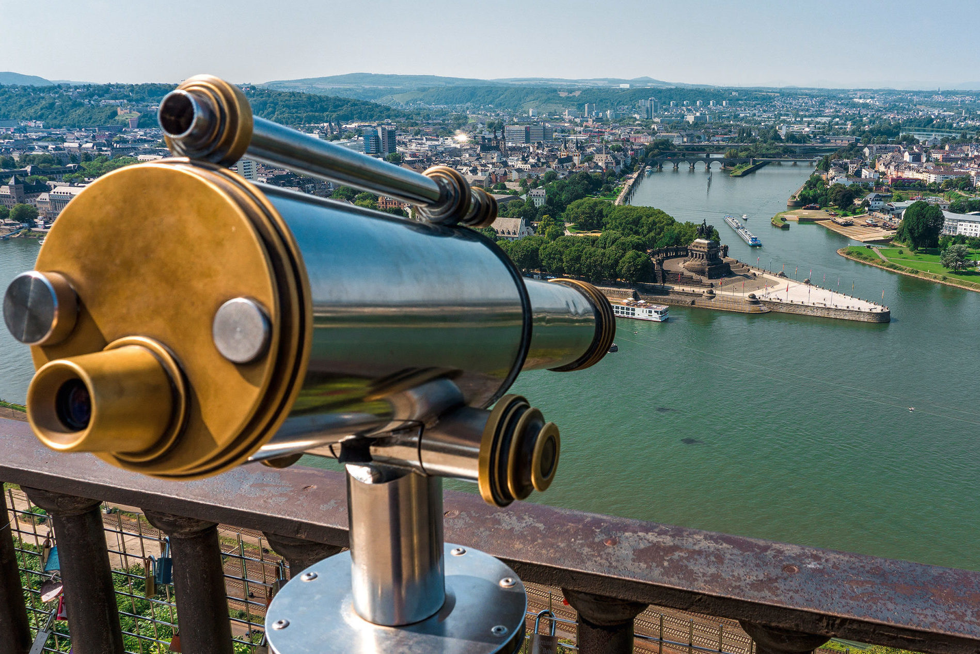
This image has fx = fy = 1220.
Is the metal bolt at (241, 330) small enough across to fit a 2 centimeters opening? No.
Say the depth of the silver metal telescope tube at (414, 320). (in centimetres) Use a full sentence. The depth of the silver metal telescope tube at (414, 320) is 106.7 centimeters.
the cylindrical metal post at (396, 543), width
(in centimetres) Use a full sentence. To fit around the cylindrical metal post at (396, 543), the fingers should spread 8.7 centimeters.
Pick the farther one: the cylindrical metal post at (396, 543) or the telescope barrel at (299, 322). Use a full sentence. Between the cylindrical metal post at (396, 543) and the telescope barrel at (299, 322), the more distant from the lens is the cylindrical metal post.
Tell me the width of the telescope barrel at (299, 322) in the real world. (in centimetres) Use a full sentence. Side to side, the width of the telescope barrel at (299, 322) is about 20.2 centimeters.
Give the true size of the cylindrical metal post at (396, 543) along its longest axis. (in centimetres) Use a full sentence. The longest measurement of the cylindrical metal post at (396, 543) is around 15.0 centimeters.
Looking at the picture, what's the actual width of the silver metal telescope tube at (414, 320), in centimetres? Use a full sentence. Width-wise, the silver metal telescope tube at (414, 320) comes in at 17.1 centimeters.
